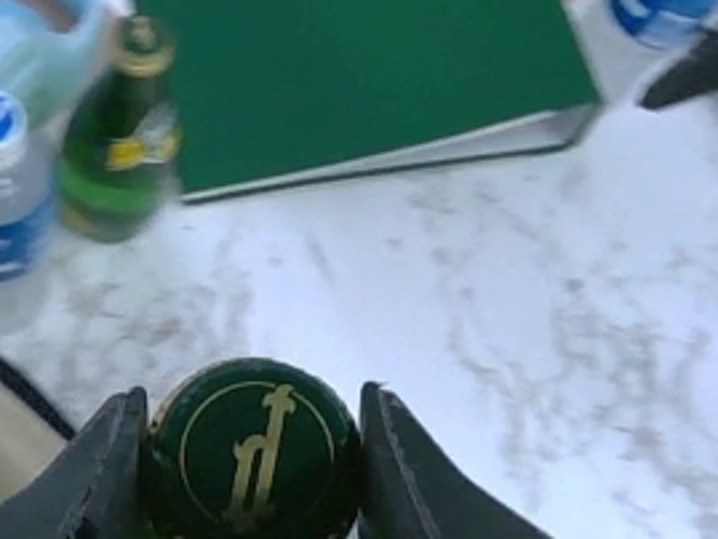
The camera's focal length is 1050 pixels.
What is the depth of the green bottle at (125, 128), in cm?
55.4
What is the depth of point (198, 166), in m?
0.670
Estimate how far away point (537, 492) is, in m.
0.654
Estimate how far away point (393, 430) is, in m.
0.119
